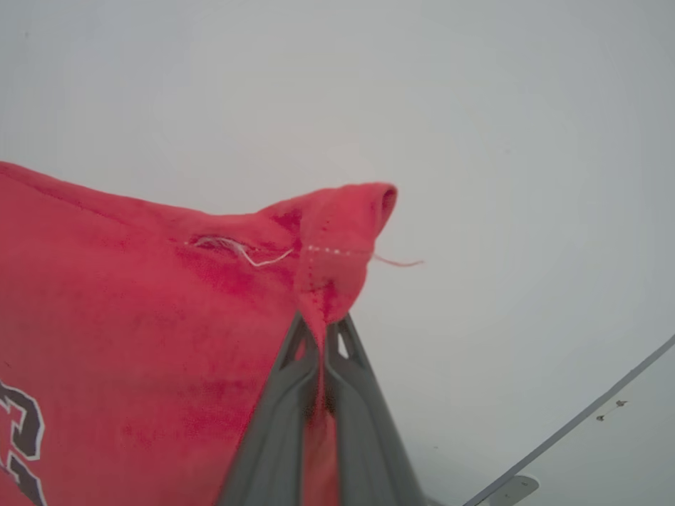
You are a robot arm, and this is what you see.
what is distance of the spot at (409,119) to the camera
about 15.8 inches
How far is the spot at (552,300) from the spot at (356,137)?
about 11.7 inches
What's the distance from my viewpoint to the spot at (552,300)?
about 16.9 inches
